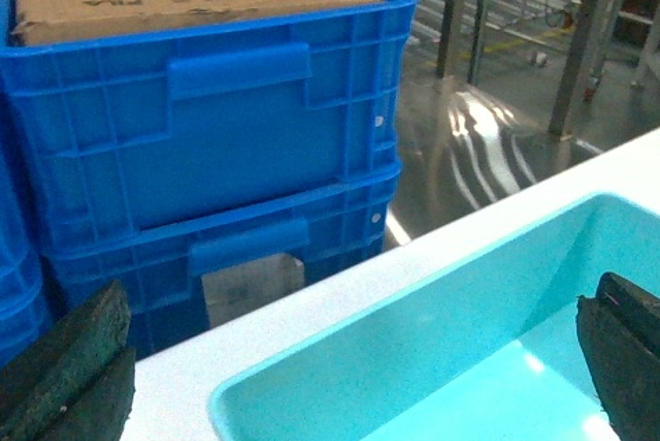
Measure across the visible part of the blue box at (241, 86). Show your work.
Physical size ≈ 29.9 cm
Opposite edges: (8, 107), (399, 72)
Size in pixels = sqrt((399 - 8)^2 + (107 - 72)^2) = 393 px
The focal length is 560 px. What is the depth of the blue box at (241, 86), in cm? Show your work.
Depth = focal length * physical size / size in pixels = 560 * 29.9 / 393 = 42.6 cm
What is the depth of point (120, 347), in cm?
9.5
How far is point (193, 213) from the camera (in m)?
0.452
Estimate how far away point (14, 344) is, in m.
0.380
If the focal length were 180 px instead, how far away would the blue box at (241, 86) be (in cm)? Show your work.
Depth = focal length * physical size / size in pixels = 180 * 29.9 / 393 = 13.7 cm
